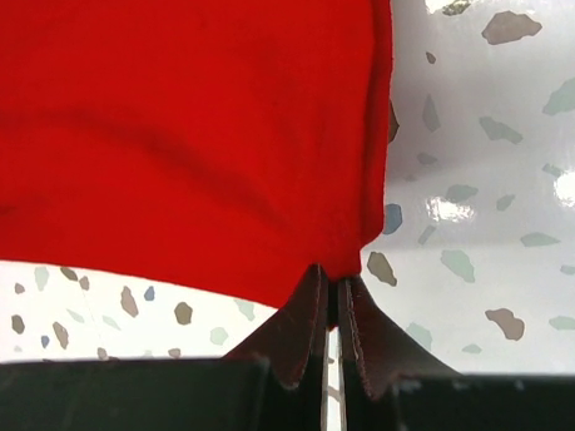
What's the front-to-back distance from the point at column 486, row 153 to the point at column 84, row 350, relative to the camera? (in inches) 5.7 inches
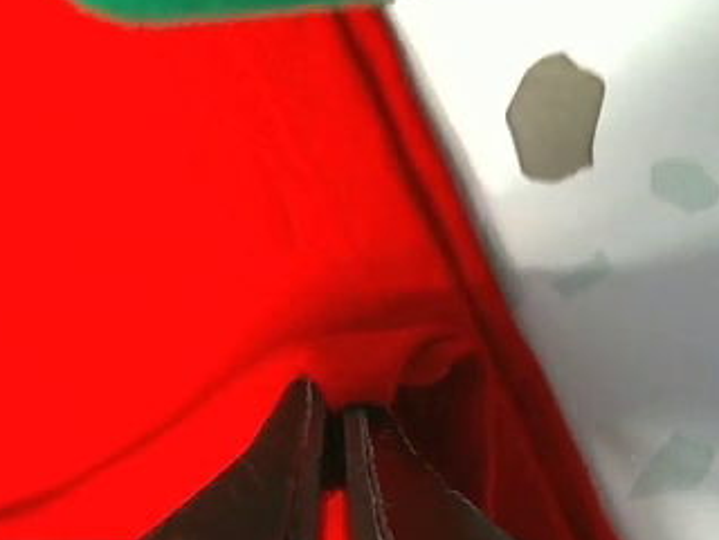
What's the front-to-back distance from the point at column 407, row 111 to the point at column 180, row 340, relative to the camera? (in inches) 2.7 inches
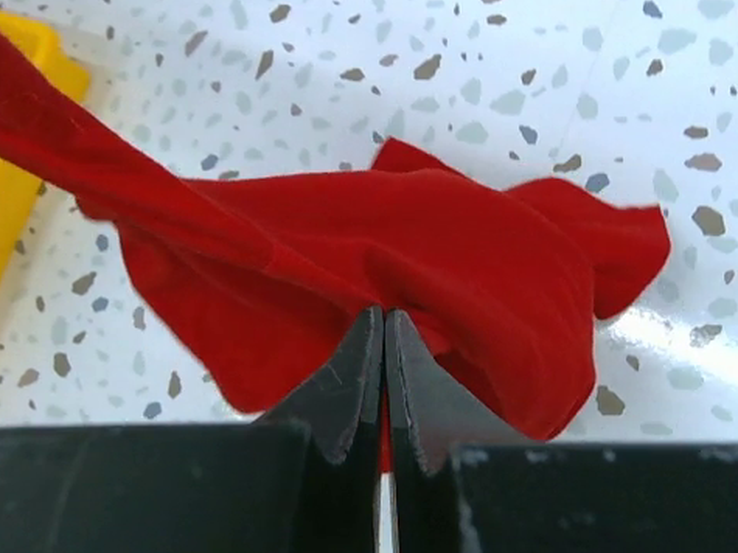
What's the front-to-back distance from the point at column 634, row 410 to the point at column 218, row 135, relative to the camera? (in inches) 4.9 inches
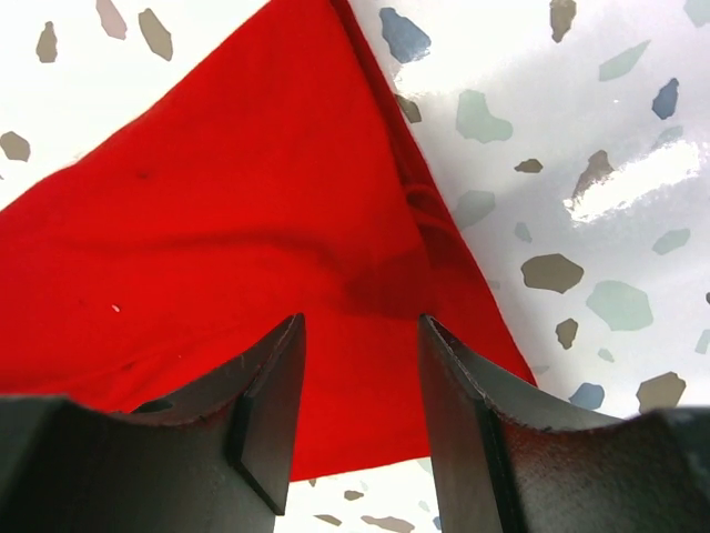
What's the front-to-back distance from the point at column 21, row 463 to the point at column 595, row 332, relative to the camera? (in inches) 5.3 inches
